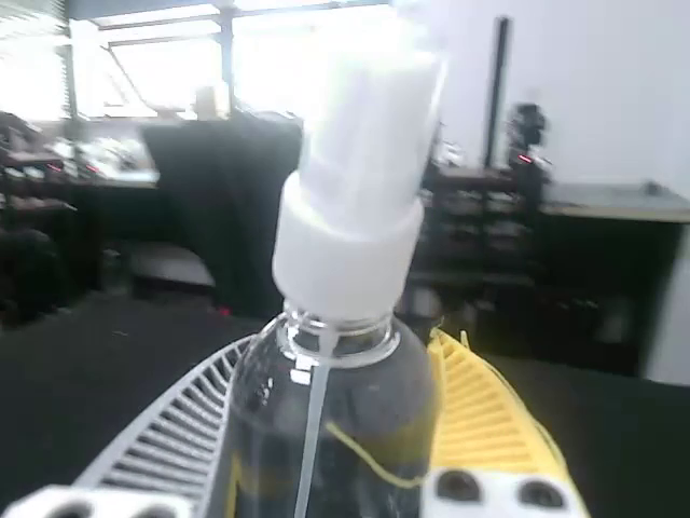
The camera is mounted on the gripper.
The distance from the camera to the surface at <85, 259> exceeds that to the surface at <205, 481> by 1.82 m.
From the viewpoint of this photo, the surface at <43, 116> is 2.40 m away.
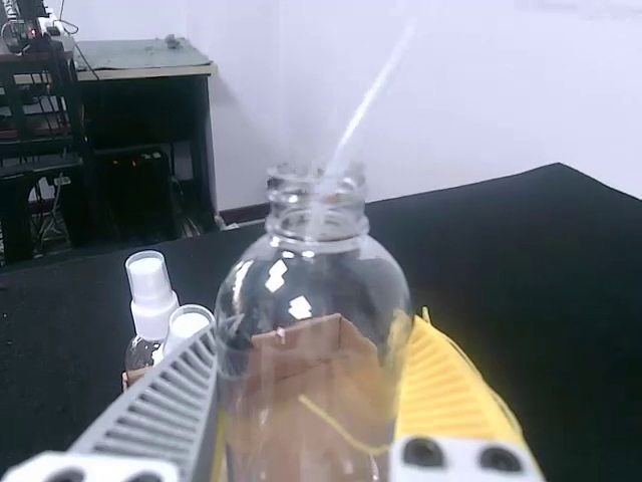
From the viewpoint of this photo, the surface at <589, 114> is 0.76 m away.
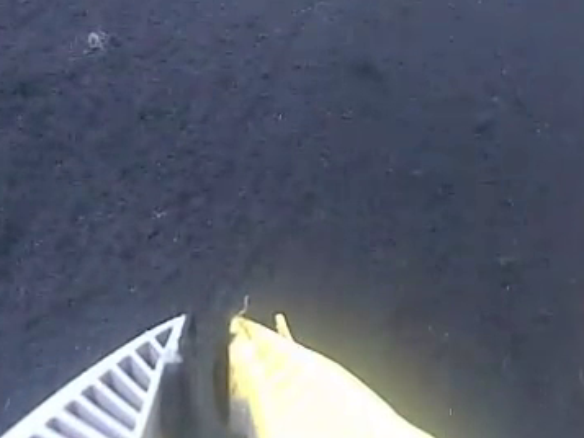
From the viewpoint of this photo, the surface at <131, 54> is 0.29 m away.
